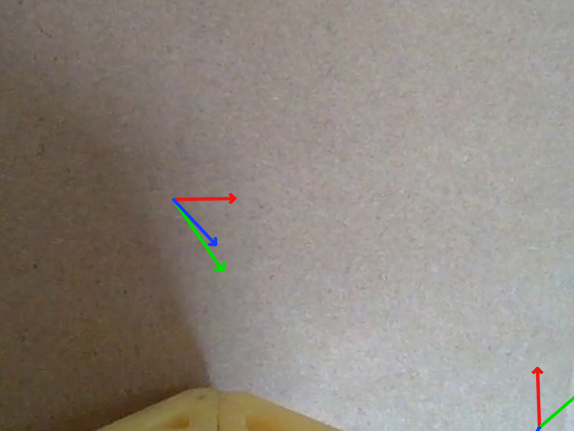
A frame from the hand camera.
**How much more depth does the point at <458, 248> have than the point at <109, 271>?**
4.7 centimetres

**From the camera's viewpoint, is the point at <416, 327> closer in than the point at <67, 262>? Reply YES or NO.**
NO

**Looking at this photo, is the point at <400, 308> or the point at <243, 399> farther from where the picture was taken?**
the point at <400, 308>

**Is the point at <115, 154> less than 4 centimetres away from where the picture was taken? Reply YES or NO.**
NO

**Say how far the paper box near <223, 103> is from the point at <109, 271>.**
3.0 centimetres

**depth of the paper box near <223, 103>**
9.2 centimetres

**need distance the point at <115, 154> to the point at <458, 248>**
7.7 centimetres

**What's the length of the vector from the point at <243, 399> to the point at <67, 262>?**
3.1 centimetres

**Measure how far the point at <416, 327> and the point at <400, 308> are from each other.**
0.6 centimetres

